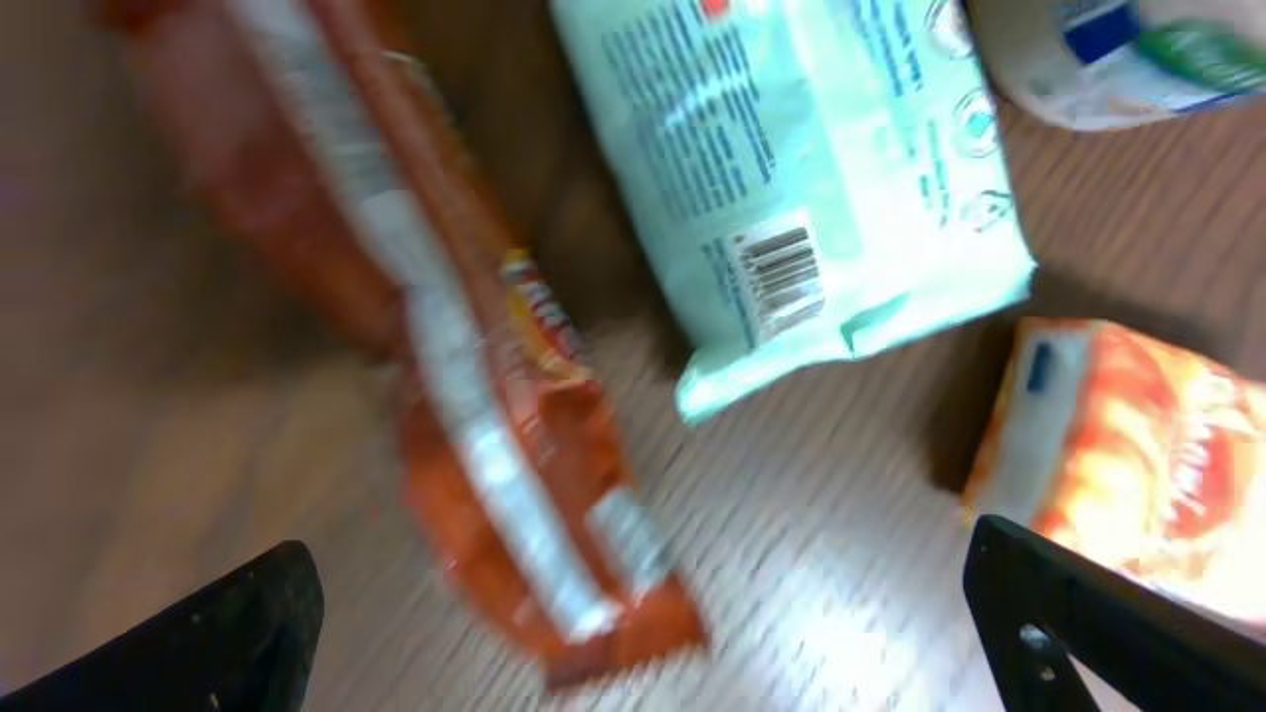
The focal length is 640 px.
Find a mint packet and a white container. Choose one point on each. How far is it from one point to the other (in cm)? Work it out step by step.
Mint packet: pixel (794, 137), depth ≈ 12.9 cm
White container: pixel (1128, 48), depth ≈ 11.9 cm
Difference in the image plane ≈ 6.2 cm
Depth difference = 12.9 - 11.9 = 1.0 cm
Distance = sqrt(difference in the image plane^2 + depth difference^2) = sqrt(6.2^2 + 1.0^2) = 6.3 cm
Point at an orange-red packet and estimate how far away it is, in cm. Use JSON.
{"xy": [455, 396], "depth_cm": 10.9}
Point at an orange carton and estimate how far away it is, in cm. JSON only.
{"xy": [1146, 485], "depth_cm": 14.1}
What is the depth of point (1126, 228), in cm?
16.5
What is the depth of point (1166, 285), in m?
0.168
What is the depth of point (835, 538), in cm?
16.4
